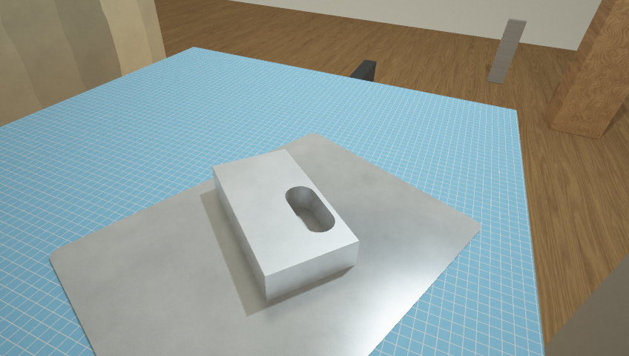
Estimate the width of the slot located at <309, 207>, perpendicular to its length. approximately 2.9 centimetres
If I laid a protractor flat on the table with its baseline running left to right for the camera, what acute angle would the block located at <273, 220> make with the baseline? approximately 63°
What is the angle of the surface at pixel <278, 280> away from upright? approximately 0°
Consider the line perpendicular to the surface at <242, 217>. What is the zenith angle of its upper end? approximately 1°
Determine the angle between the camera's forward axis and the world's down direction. approximately 53°
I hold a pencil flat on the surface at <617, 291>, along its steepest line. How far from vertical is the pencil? approximately 0°
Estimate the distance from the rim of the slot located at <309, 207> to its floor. approximately 2.7 centimetres
